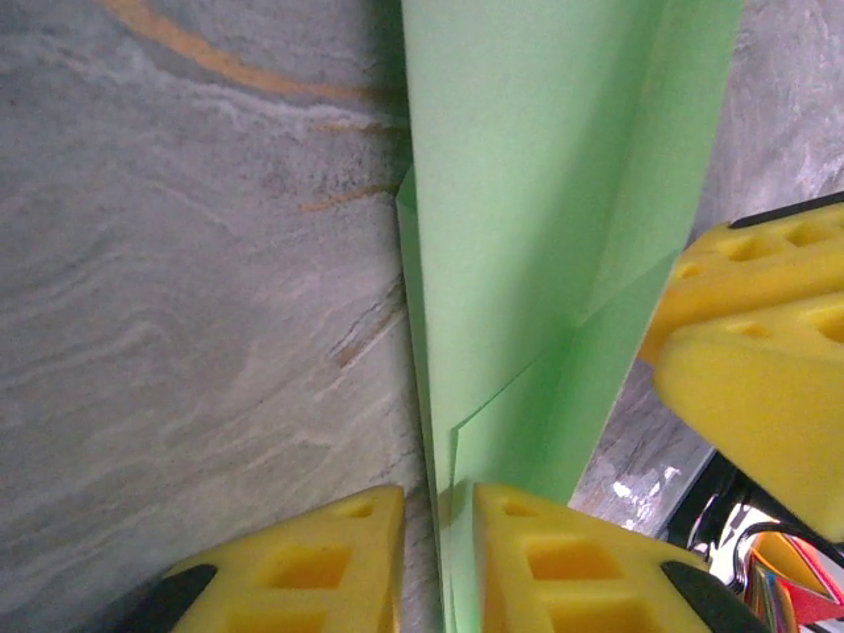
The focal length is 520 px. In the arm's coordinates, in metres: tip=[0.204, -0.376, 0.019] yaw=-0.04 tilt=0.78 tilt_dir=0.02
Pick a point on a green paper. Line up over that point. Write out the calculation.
Green paper: pixel (563, 115)
Going straight down, the gripper lands at: (425, 504)
Gap right in the image: about 0.031 m
Gap up in the image: about 0.065 m
Image right, in the arm's axes = (cos(yaw), sin(yaw)) = (cos(-0.04), sin(-0.04)) = (0.999, -0.040)
Image up, in the arm's axes = (-sin(yaw), cos(yaw)) = (0.040, 0.999)
Move = gap right * image right + gap up * image up = 0.031 * (0.999, -0.040) + 0.065 * (0.040, 0.999) = (0.034, 0.064) m
Target = tip + move = (0.204, -0.376) + (0.034, 0.064) = (0.238, -0.312) m
Length of the move = sqrt(0.034^2 + 0.064^2) = 0.072 m
Lined up already (within 0.02 m)? 0.072 >= 0.02, so no
